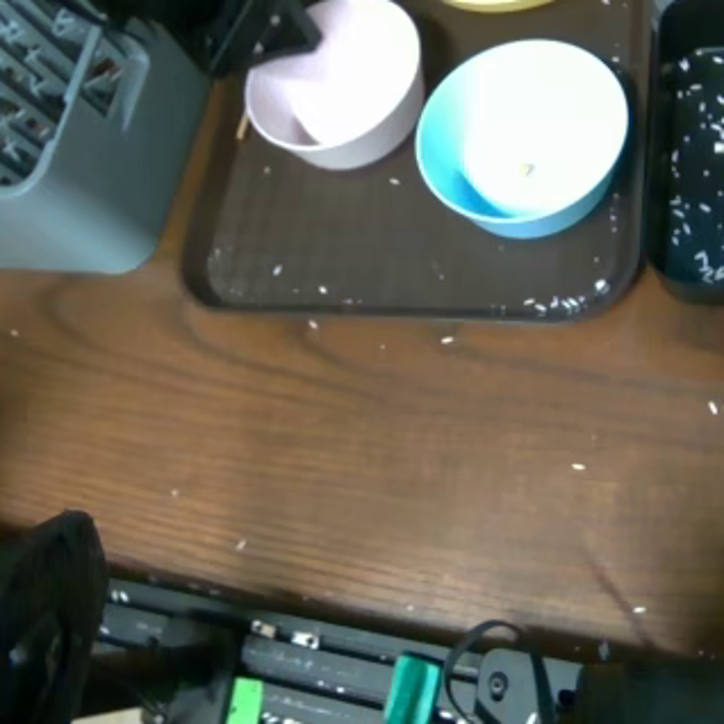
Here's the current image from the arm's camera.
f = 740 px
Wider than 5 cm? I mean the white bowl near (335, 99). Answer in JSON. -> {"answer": true}
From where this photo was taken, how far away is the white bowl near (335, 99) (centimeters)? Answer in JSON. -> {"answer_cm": 51.7}
